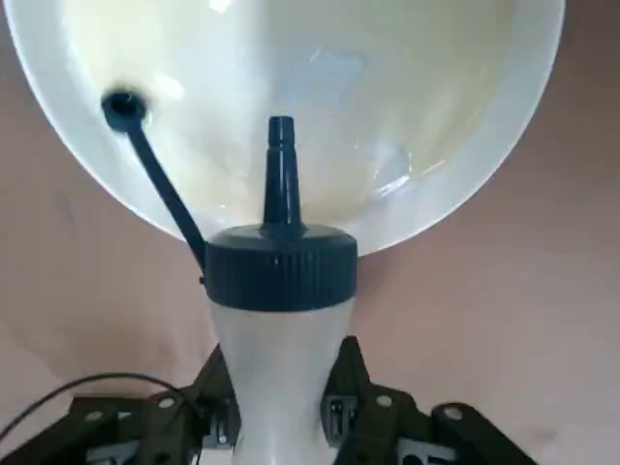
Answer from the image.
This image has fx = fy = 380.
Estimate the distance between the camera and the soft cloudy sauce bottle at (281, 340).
9.5 centimetres
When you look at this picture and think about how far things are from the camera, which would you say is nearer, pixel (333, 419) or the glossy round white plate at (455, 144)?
pixel (333, 419)
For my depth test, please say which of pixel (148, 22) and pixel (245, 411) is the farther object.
pixel (148, 22)
